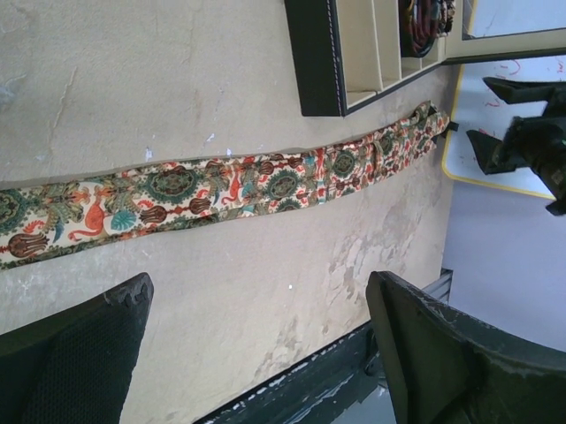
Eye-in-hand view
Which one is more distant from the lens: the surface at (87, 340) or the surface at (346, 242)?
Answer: The surface at (346, 242)
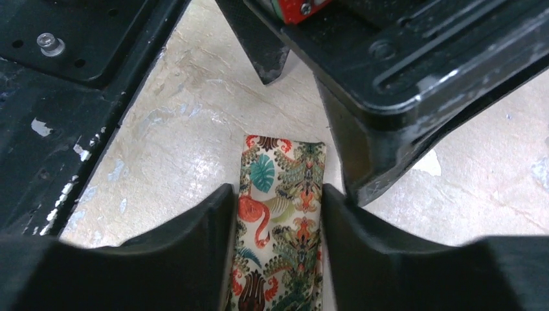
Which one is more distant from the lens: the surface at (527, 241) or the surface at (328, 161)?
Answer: The surface at (328, 161)
